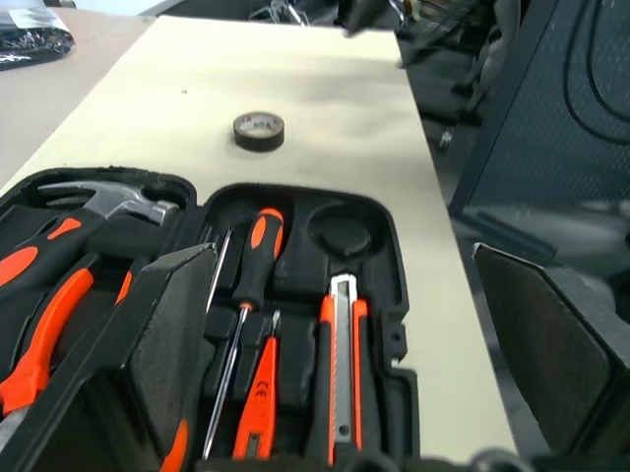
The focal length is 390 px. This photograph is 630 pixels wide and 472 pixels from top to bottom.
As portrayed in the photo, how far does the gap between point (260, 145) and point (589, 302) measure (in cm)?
33.5

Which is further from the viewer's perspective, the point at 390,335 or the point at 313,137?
the point at 313,137

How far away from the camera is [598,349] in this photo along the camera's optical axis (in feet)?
0.200

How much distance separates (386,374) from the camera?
0.676ft

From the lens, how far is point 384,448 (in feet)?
0.608

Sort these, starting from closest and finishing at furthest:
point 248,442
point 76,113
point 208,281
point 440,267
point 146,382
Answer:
point 146,382 → point 208,281 → point 248,442 → point 440,267 → point 76,113

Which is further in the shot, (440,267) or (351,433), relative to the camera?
(440,267)

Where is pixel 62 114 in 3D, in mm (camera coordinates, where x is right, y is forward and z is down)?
(-247, 376, -118)

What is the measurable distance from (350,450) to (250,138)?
280 mm

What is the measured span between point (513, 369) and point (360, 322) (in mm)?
144

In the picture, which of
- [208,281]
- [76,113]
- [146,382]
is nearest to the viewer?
[146,382]

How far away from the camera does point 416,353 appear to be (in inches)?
9.13

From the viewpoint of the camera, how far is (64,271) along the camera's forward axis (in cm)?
24.0

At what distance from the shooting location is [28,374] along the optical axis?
18.7cm

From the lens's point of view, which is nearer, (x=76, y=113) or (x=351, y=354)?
(x=351, y=354)

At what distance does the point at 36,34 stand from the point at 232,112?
28.6cm

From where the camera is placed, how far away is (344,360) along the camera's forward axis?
0.692ft

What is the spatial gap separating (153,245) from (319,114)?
23.9 centimetres

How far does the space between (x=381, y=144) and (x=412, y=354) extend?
0.743 ft

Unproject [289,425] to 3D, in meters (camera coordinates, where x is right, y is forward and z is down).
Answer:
(-0.013, 0.193, 0.095)

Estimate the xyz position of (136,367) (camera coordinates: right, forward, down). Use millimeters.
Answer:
(-28, 60, 21)

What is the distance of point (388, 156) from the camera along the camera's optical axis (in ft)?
1.232

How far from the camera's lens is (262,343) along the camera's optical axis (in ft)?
0.706
